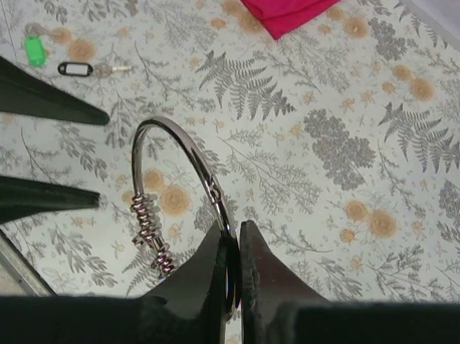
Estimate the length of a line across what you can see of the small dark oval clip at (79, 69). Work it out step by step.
True span ≈ 4.9 cm
Endpoints: (57, 69), (92, 69)
Span in the image = 92 − 57 = 35 px
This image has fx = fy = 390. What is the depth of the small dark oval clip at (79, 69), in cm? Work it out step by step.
Depth = focal length × true span / span in the image = 390 × 4.9 / 35 = 54.6 cm
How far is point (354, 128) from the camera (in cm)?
58.7
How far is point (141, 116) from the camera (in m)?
0.549
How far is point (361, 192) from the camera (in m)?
0.558
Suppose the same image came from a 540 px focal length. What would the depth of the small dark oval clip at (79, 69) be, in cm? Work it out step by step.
Depth = focal length × true span / span in the image = 540 × 4.9 / 35 = 75.6 cm
